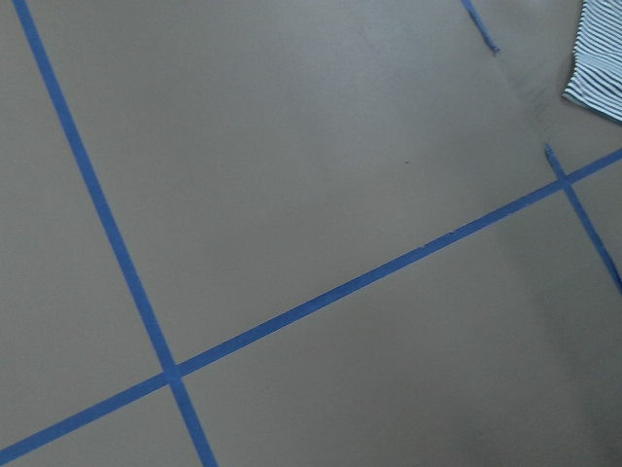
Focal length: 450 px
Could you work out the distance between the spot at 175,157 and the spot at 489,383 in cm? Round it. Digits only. 34
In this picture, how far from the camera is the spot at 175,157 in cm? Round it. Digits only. 39
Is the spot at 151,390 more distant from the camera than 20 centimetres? yes
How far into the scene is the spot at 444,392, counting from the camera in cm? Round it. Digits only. 39
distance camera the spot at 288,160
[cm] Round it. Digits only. 40
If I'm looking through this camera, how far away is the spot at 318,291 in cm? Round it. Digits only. 38
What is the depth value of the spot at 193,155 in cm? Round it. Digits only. 39
